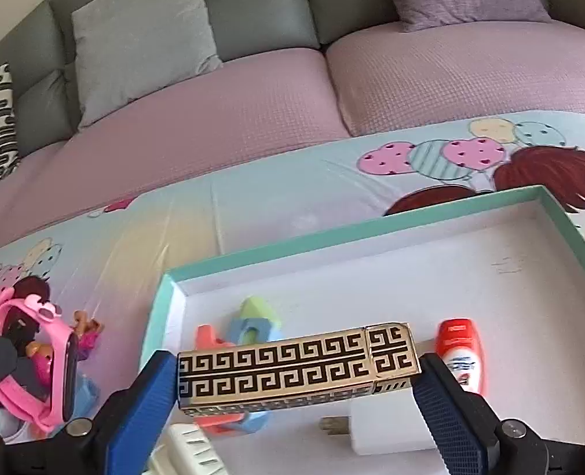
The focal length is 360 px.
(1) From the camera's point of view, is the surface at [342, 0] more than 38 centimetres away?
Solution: Yes.
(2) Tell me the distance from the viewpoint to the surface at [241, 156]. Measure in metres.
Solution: Approximately 0.442 metres.
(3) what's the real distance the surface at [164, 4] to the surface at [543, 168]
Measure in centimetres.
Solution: Approximately 86.1 centimetres.
